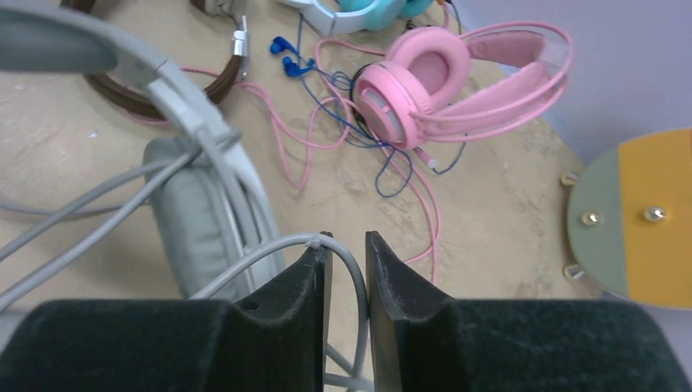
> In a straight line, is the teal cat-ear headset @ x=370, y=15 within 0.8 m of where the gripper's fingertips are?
Yes
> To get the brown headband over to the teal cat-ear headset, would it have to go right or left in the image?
Right
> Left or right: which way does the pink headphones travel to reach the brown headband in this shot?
Left
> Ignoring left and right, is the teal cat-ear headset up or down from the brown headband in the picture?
Up
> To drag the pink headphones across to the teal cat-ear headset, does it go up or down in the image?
Up
